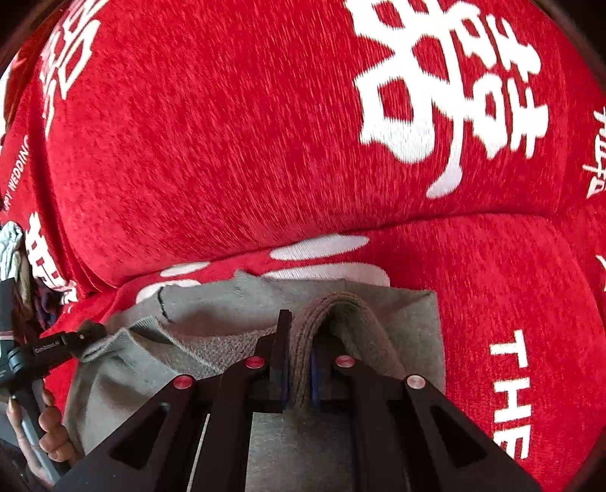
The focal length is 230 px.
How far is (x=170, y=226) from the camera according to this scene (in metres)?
0.20

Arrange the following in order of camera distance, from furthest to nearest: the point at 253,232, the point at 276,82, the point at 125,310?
1. the point at 125,310
2. the point at 253,232
3. the point at 276,82

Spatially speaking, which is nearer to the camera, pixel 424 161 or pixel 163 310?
pixel 424 161

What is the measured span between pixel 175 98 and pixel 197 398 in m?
0.18

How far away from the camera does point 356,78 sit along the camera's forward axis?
0.10 metres

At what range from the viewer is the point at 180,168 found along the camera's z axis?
156 mm

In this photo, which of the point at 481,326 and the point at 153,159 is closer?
the point at 481,326

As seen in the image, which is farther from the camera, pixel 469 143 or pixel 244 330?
pixel 244 330

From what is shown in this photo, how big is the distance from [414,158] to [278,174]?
0.10 m

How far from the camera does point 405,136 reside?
0.12m

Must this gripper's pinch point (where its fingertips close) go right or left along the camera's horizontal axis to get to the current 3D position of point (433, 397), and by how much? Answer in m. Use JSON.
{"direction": "right", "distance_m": 0.043}

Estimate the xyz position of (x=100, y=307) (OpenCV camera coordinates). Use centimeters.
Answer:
(-43.7, 10.8, 37.0)

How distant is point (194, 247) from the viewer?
0.747ft

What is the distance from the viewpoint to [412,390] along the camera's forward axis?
60 millimetres

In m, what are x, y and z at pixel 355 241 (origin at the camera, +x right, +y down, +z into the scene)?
(0.057, -0.017, 0.227)

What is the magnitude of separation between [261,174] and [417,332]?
0.486ft

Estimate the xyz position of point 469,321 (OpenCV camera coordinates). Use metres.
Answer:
(0.126, 0.046, 0.133)

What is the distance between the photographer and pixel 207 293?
237 mm

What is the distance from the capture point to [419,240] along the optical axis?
0.20 m

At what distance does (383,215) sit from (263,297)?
0.12 meters

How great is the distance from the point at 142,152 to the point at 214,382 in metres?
0.18

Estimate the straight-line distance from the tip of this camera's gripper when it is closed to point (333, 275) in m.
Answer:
0.08

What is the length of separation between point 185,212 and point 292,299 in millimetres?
119

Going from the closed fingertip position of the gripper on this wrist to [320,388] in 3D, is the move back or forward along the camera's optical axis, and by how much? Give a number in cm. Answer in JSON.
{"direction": "back", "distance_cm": 6.0}

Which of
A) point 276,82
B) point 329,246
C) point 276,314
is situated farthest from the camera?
point 329,246

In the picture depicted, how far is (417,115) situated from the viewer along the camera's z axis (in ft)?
0.37

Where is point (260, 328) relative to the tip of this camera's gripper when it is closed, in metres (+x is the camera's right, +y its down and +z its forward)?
(-0.032, 0.021, 0.054)
